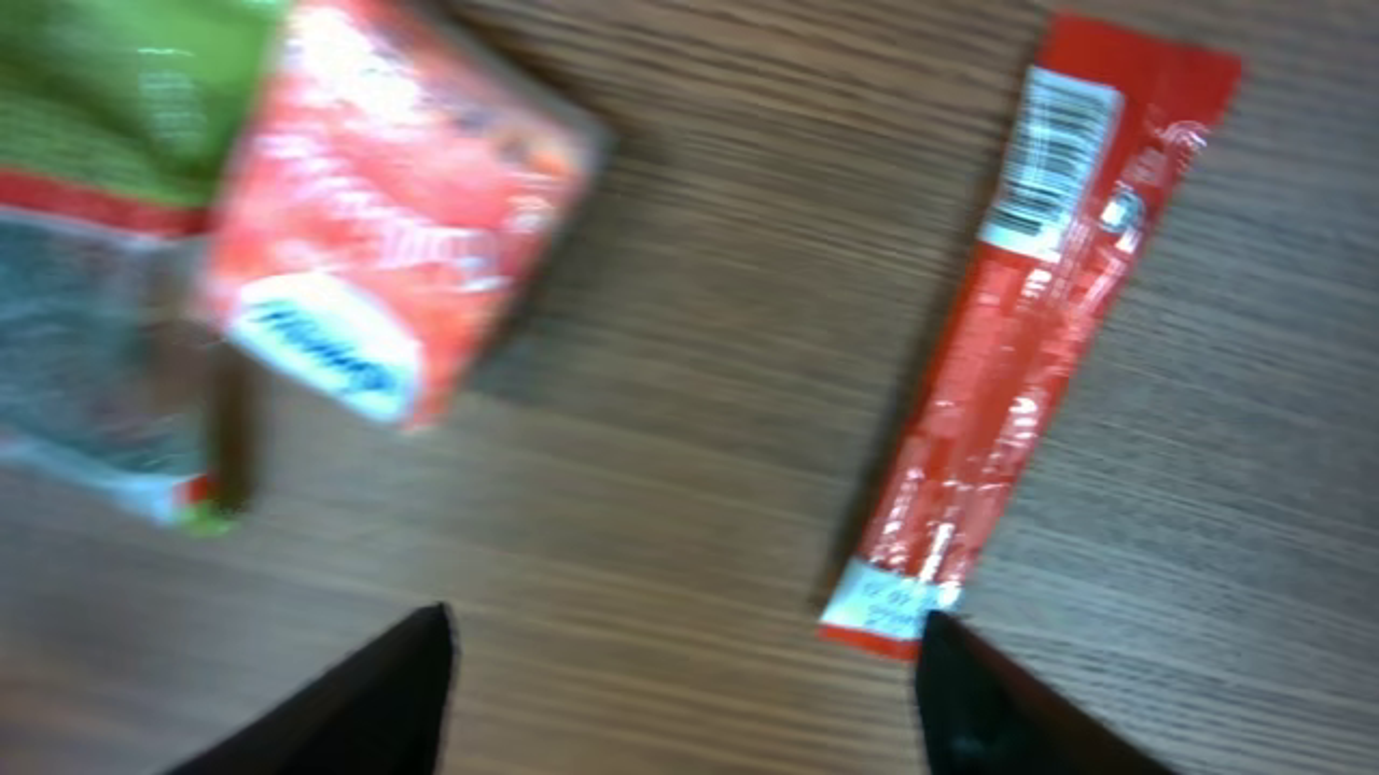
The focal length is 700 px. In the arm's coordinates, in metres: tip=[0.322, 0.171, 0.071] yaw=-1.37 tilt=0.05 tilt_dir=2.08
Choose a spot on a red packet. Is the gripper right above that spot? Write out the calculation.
Red packet: pixel (419, 160)
Going straight down, the gripper lands at: (701, 385)
Error right in the picture ≈ -0.049 m
Error up in the picture ≈ 0.055 m
Picture right, in the arm's axes = (cos(yaw), sin(yaw)) = (cos(-1.37), sin(-1.37)) = (0.199, -0.980)
Picture up, in the arm's axes = (-sin(yaw), cos(yaw)) = (0.980, 0.199)
Move = error right · picture right + error up · picture up = -0.049 · (0.199, -0.980) + 0.055 · (0.980, 0.199) = (0.044, 0.059) m
Goal = tip + move = (0.322, 0.171) + (0.044, 0.059) = (0.366, 0.230) m
Length of the move = √(0.044² + 0.059²) = 0.074 m
Lined up (within 0.02 m)? 0.074 ≥ 0.02, so no
